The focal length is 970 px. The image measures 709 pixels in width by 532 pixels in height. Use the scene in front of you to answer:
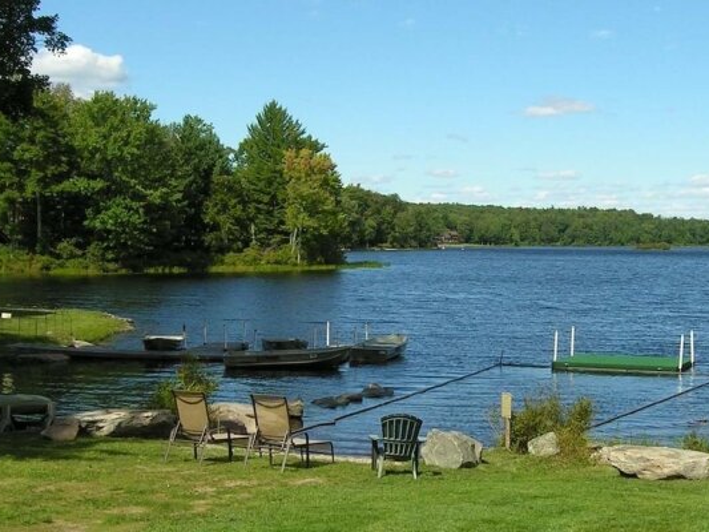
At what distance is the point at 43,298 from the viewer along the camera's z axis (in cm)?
6413

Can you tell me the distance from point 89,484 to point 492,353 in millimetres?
35773

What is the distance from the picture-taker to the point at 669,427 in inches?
1030

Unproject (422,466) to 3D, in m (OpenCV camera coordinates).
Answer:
(1.01, 2.97, 14.35)

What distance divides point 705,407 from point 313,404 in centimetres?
1245

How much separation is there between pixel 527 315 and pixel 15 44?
44.6 m

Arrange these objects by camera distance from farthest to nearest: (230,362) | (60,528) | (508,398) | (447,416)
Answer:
(230,362)
(447,416)
(508,398)
(60,528)

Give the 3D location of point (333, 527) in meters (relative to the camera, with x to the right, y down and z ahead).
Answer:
(-0.20, 2.50, 9.28)

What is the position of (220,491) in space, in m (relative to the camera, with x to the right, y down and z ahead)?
(-1.60, 2.68, 11.54)

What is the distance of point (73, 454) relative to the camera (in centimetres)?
1414

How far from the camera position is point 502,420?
61.1ft

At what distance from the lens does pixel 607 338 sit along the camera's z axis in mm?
53988

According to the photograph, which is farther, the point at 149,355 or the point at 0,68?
the point at 149,355

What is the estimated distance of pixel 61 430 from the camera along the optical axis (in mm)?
15653

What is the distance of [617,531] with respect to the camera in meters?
9.11

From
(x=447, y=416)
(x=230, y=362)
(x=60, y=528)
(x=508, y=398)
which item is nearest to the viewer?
(x=60, y=528)

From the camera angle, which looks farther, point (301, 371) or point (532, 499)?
point (301, 371)

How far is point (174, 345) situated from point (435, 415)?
17.2 meters

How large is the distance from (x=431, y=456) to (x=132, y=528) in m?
5.96

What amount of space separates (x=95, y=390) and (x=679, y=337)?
35.8m

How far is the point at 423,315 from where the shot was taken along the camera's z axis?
65.0 meters

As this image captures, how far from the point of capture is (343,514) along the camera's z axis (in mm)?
9931

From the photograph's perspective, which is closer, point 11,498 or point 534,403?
point 11,498
